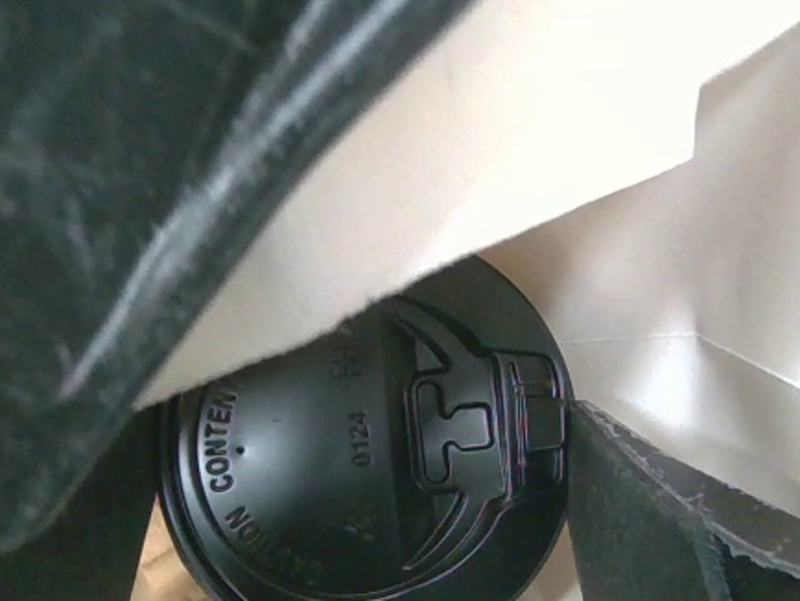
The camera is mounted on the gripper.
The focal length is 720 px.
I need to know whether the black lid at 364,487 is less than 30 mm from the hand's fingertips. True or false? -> true
